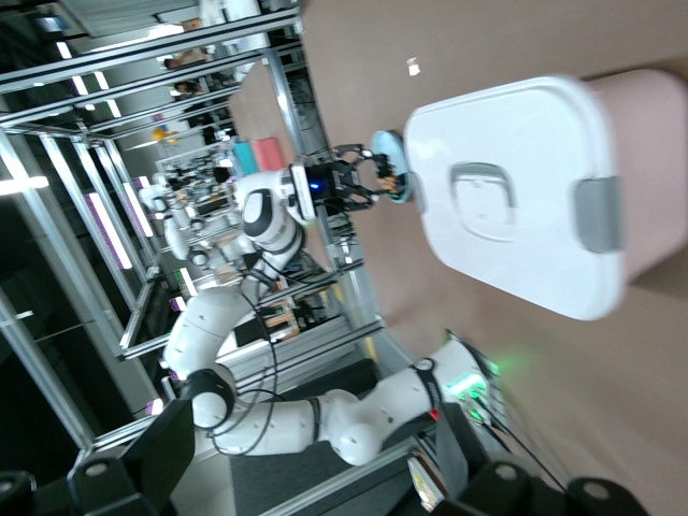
The estimated depth of point x=567, y=430 from the camera is 75cm.
The estimated depth of point x=58, y=384 from the camera is 138cm.
The estimated depth of point x=311, y=60 from the camera is 136cm.
The estimated depth of point x=386, y=231 from the camera is 127cm.
The estimated depth of point x=642, y=115 from the camera is 36cm.
